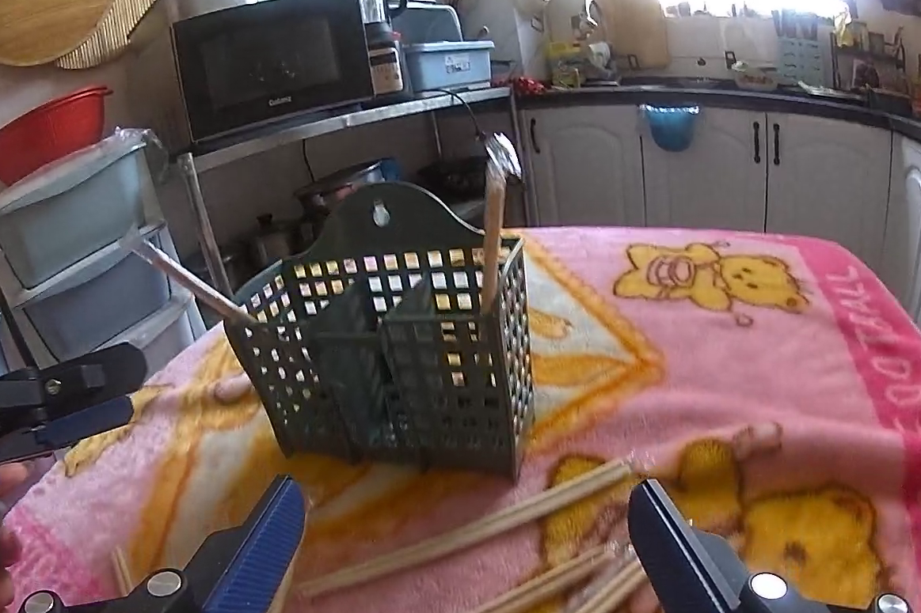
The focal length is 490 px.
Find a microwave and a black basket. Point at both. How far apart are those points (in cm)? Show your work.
Microwave: at (222, 73), depth ~ 70.3 cm
Black basket: at (371, 348), depth ~ 25.1 cm
Gap in the image plane ~ 66.1 cm
Depth gap = 70.3 - 25.1 = 45.2 cm
Total distance = sqrt(gap in the image plane**2 + depth gap**2) = sqrt(66.1**2 + 45.2**2) = 80.1 cm
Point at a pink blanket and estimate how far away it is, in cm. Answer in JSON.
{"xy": [758, 372], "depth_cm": 31.3}
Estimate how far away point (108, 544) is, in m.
0.261
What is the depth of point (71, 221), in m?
0.576
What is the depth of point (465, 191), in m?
1.472
